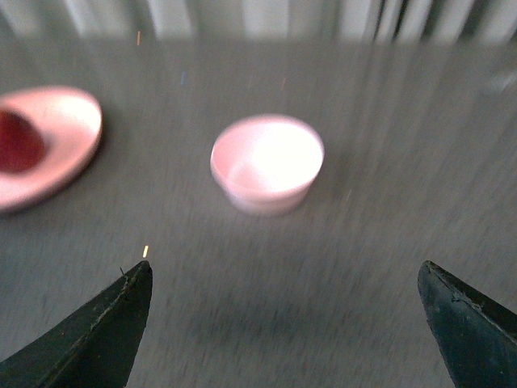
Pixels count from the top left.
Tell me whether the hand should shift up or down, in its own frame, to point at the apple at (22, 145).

Move the gripper down.

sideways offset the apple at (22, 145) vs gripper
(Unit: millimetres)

291 mm left.

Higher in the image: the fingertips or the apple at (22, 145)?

In the image, the apple at (22, 145) appears higher than the fingertips.

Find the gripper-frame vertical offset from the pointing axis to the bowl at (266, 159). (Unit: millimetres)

You'd move 86 mm down.

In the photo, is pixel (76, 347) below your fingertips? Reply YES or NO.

YES.

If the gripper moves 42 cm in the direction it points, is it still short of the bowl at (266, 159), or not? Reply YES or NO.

NO

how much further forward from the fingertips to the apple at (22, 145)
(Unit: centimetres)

Roughly 28.3 cm ahead of the tips.

